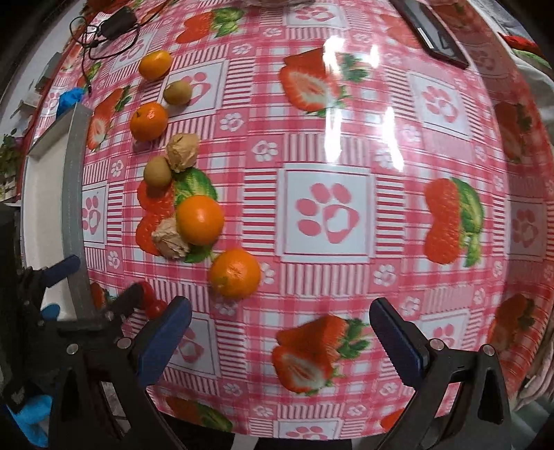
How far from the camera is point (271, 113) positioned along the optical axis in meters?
0.155

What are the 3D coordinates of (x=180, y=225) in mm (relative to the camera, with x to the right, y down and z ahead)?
(-68, -8, 136)

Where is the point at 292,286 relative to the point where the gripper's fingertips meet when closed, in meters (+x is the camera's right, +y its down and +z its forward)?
(0.009, 0.002, 0.029)

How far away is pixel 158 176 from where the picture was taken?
145mm

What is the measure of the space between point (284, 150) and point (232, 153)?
4.2 centimetres

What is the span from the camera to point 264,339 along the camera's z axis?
0.533 ft

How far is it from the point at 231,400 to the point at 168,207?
0.655ft

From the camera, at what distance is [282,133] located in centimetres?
15.5

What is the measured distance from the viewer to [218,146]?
160 mm

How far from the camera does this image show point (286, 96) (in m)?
0.153

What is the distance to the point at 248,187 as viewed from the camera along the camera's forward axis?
0.159 m

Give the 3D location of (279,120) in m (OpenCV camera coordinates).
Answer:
(0.000, -0.093, 0.155)

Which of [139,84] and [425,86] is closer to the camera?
[425,86]

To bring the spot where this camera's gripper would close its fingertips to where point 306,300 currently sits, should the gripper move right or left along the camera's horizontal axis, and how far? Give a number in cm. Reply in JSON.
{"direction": "right", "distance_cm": 2.0}

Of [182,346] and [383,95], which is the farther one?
[182,346]

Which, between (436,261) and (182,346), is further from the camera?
(182,346)

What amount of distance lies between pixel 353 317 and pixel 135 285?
0.179m

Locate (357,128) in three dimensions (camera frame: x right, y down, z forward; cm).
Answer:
(6.4, -8.8, 15.0)

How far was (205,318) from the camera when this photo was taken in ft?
0.548

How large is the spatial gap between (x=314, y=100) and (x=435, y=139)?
118 millimetres

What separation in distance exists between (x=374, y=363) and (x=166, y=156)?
0.267 m

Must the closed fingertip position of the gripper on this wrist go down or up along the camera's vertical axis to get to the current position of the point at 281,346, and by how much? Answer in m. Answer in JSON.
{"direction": "down", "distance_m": 0.055}

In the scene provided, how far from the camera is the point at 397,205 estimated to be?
15.1 centimetres

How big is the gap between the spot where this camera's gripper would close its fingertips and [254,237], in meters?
0.051

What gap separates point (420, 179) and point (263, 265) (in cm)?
15.0
